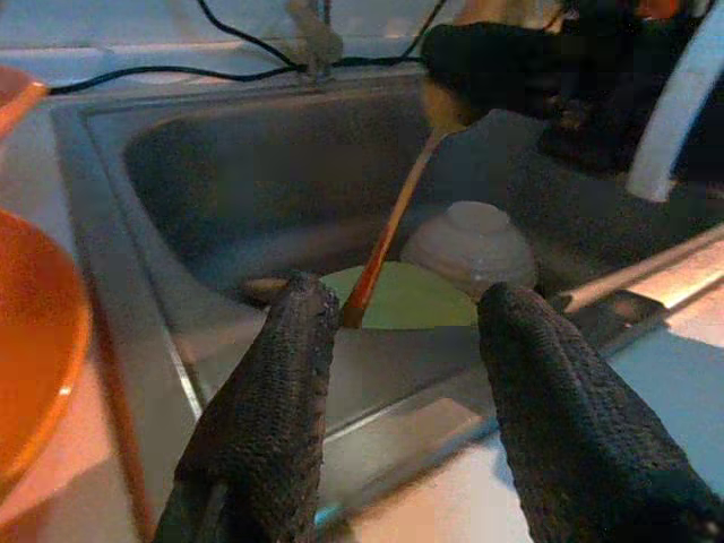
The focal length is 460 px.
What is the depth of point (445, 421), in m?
0.134
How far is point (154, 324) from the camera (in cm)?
16.3
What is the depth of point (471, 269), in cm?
47.1
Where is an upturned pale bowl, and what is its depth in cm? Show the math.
Location: (468, 242)
Opposite edges: (426, 221), (535, 282)
Size in the image = √((535 − 426)² + (282 − 221)²) = 125 px
Physical size ≈ 13.5 cm
Distance from the camera = focal length × physical size / size in the image = 460 × 13.5 / 125 = 49.7 cm
